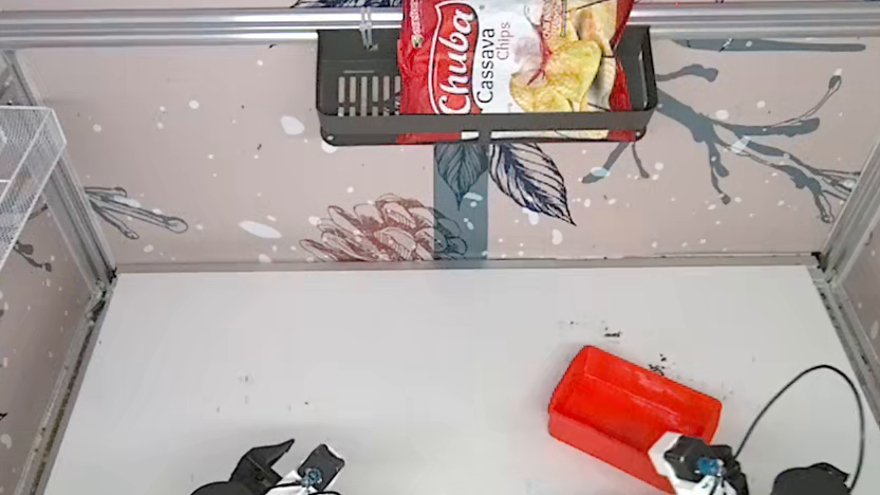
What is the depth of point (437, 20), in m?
0.878
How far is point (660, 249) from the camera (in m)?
1.268
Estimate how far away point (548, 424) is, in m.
1.024
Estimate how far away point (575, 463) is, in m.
1.004
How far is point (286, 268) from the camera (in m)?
1.262
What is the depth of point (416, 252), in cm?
126.2
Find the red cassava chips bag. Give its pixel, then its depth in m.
(464, 50), 0.892 m
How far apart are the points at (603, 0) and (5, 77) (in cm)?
74.0
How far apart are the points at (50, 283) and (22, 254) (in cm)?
7.5
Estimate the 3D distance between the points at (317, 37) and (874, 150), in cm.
80.4
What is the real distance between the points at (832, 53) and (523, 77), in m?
0.441
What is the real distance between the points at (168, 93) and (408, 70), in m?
0.359
